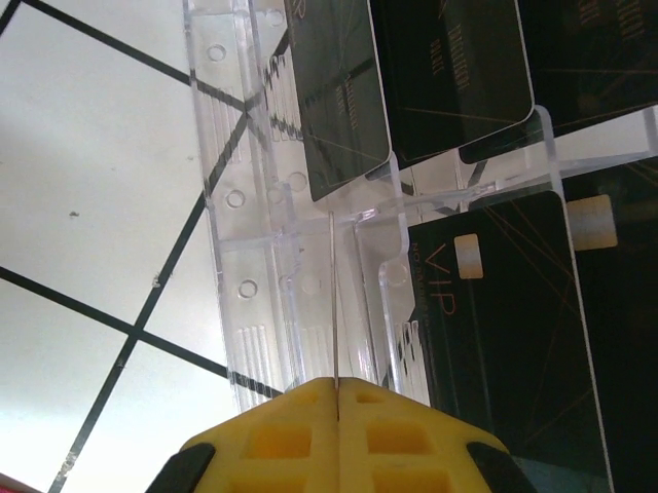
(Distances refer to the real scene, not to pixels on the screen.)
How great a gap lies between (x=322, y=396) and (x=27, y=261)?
0.455 feet

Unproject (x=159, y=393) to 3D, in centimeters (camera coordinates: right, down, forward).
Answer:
(-6.6, 5.6, 15.7)

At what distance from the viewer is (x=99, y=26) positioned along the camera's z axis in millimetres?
162

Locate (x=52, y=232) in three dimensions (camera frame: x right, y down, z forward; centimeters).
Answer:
(-10.7, -0.7, 15.6)

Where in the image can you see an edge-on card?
(332, 298)

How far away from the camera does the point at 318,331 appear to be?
0.539 feet

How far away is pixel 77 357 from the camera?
0.154 meters

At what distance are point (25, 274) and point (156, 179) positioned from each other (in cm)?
6.1

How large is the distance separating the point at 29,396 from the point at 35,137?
0.327 feet

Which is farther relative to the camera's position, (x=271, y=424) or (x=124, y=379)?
(x=124, y=379)

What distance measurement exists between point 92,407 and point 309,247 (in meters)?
0.104

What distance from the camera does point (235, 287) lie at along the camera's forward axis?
162 millimetres

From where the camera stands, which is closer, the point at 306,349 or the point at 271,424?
the point at 271,424

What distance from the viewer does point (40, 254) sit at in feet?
0.507

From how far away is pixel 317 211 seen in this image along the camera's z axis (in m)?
0.166

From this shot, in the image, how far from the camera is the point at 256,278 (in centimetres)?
16.3

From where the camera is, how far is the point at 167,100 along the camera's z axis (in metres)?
0.164
